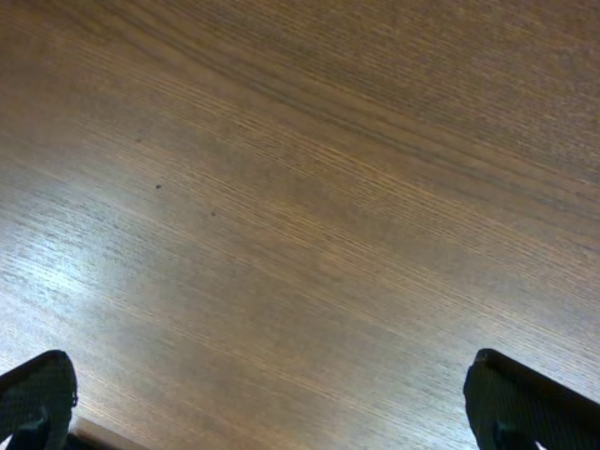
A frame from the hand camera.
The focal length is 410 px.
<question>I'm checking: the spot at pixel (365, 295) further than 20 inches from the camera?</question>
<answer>No.</answer>
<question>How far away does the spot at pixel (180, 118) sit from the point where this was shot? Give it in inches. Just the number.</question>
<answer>10.0</answer>
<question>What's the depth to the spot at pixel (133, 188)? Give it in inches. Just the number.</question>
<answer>10.6</answer>
